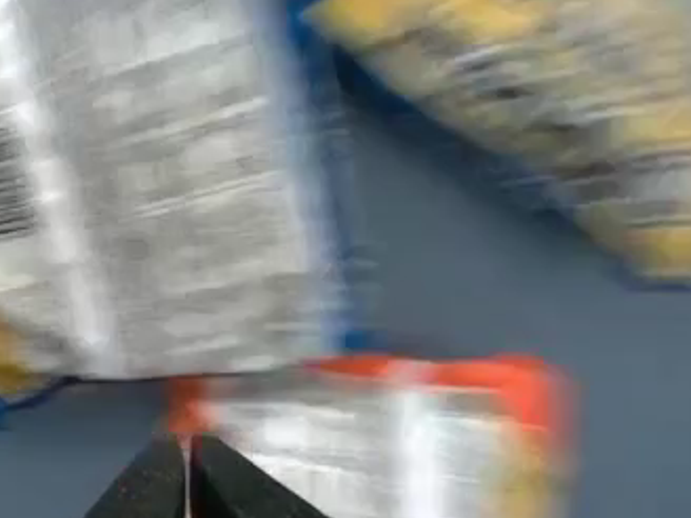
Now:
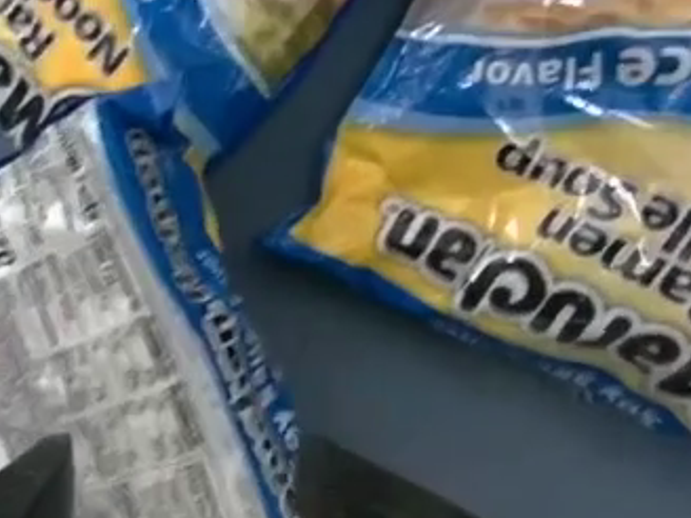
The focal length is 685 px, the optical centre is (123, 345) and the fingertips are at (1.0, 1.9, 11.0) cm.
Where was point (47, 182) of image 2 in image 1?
out of view
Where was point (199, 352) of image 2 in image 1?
[294, 75]
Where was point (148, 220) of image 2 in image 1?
out of view
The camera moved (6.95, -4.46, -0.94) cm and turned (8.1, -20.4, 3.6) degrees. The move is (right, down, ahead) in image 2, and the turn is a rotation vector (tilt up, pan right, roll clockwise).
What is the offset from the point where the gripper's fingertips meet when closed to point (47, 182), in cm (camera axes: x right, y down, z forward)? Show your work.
Same point in image 1: out of view, so can't triangulate
Depth by eye ~ 14.9 cm
Right of the camera = (x - centre x) * depth / focal length = (47 - 123) * 14.9 / 685 = -1.7 cm
Down from the camera = (y - centre y) * depth / focal length = (182 - 345) * 14.9 / 685 = -3.5 cm
Offset = (right, down, depth) - fingertips = (-1.7, -3.5, 14.9) - (1.0, 1.9, 11.0) = (-2.7, -5.4, 3.9) cm
Between the fingers? no
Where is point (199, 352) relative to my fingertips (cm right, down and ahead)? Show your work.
Same point in image 1: (294, 75)
Lens distortion: small
Without the rotation = (294, 75) rotated by (-8.1, 20.4, -3.6) degrees = (557, 129)
Disparity in x = 557 - 199 = 358 px
Pixels from centre = 557 - 123 = 434 px
Depth = (focal length * move right - pixels from centre * move ahead) / disparity = (685 * 6.95 - 434 * (-0.94)) / 358 = (4760.75 - (-407.96)) / 358 = 5168.71 / 358 = 14.4 cm
Right of the camera = (x - centre x) * depth / focal length = (199 - 123) * 14.4 / 685 = 1.6 cm
Down from the camera = (y - centre y) * depth / focal length = (352 - 345) * 14.4 / 685 = 0.1 cm
Offset = (right, down, depth) - fingertips = (1.6, 0.1, 14.4) - (1.0, 1.9, 11.0) = (0.6, -1.8, 3.4) cm
Between the fingers? no
